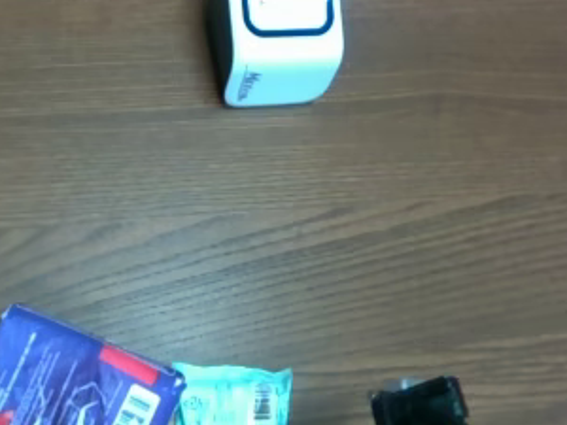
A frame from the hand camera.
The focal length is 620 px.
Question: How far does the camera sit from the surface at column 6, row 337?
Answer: roughly 33.4 cm

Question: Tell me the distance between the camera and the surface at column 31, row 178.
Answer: roughly 42.9 cm

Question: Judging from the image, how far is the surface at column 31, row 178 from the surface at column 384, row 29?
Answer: roughly 34.6 cm

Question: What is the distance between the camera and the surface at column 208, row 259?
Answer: roughly 45.4 cm

